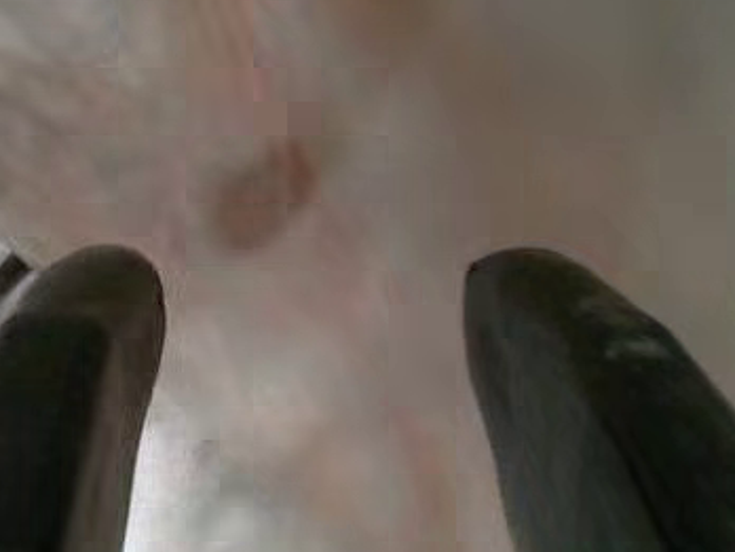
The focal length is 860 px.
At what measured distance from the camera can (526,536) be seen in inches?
3.13

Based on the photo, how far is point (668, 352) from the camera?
0.076 metres

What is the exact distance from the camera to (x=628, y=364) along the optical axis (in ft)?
0.239

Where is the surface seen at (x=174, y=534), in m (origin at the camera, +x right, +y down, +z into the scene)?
(-0.166, 0.220, 0.725)

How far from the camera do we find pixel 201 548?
730 millimetres

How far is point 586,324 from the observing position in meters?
0.079

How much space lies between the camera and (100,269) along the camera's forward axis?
8.7 centimetres

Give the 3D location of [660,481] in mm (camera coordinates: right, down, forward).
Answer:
(20, 14, 64)

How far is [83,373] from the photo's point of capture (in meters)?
0.066

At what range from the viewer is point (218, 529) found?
73.7 cm

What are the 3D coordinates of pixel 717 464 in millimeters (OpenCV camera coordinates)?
(24, 13, 65)

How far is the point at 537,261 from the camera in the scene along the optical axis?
0.094m
